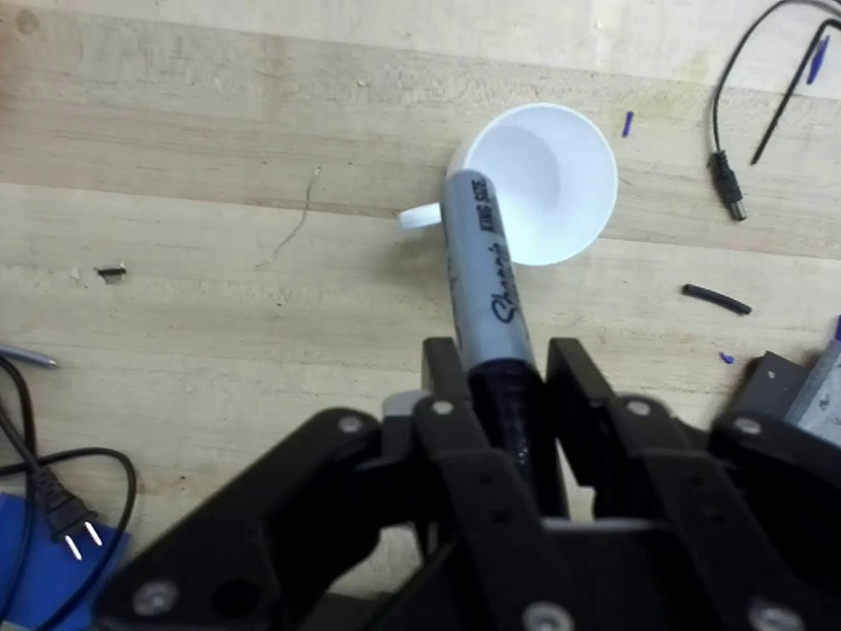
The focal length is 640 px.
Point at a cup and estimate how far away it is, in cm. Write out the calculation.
Pixel: (542, 154)
Opposite edges: (498, 117), (591, 242)
Span in pixels = √((591 - 498)² + (242 - 117)²) = 156 px
True span ≈ 7.4 cm
Depth = focal length · true span / span in pixels = 640 · 7.4 / 156 = 30.4 cm
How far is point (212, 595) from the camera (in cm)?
8.2
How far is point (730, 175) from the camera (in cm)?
37.6
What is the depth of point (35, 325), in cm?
37.9
